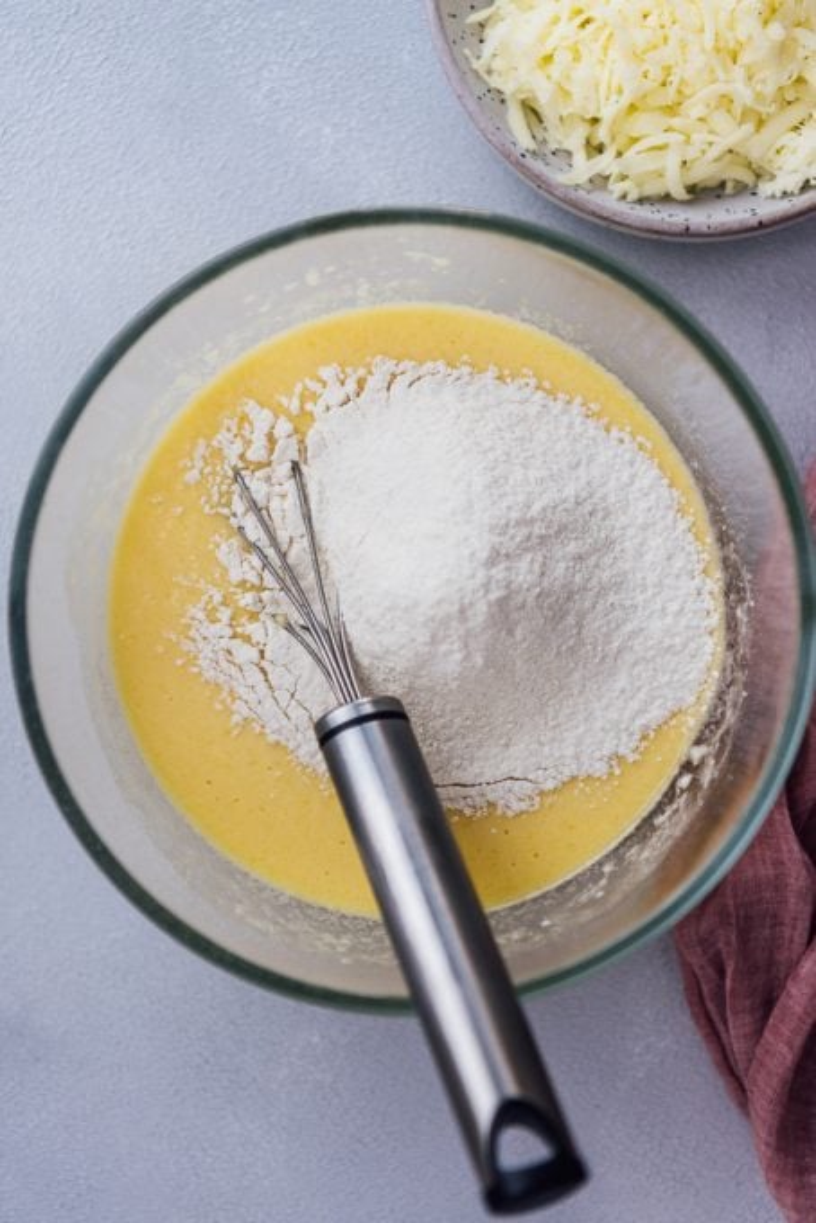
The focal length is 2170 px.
width of the yellow batter @ (261,768) - 7.3 inches.
the white flour mound @ (470,578) est. width - 6.6 inches.
spatial distance the metal whisk @ (428,900) to the yellow batter @ (261,768) - 4.3 inches.
